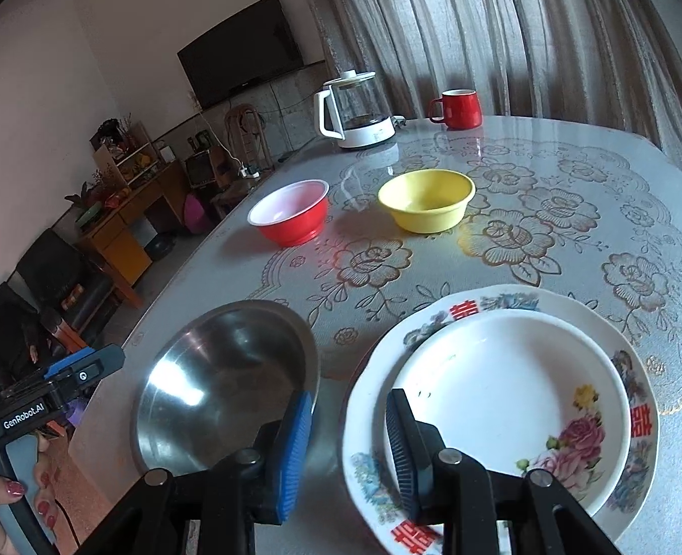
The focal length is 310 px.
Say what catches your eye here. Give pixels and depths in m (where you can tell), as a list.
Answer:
- larger floral plate (642,446)
- yellow bowl (428,200): 0.393 m
- red mug (456,108): 0.583 m
- smaller white plate (505,400): 0.169 m
- steel bowl (226,383): 0.261 m
- red bowl (291,213)

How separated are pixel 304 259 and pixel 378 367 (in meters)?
0.220

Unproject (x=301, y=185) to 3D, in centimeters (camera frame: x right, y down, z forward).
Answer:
(-5.9, -13.7, 44.4)

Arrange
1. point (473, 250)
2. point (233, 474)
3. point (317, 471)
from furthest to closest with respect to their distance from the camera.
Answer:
point (473, 250) → point (317, 471) → point (233, 474)

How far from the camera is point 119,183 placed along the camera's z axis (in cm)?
229.6

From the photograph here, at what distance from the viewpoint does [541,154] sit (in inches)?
17.42

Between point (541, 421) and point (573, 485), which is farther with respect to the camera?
point (541, 421)

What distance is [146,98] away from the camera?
7.121ft

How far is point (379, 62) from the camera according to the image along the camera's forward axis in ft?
5.046

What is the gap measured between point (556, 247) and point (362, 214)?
25.5 cm

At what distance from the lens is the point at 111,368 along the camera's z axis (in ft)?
0.534

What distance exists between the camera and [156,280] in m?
2.406

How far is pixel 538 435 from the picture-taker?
142 mm

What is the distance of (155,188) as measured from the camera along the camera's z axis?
2425 mm

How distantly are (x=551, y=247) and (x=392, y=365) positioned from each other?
9.10 inches

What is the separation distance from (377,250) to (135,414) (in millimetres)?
301

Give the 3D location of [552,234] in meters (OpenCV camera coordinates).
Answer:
(0.238, -0.056, 0.290)

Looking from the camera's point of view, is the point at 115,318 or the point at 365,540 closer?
the point at 365,540
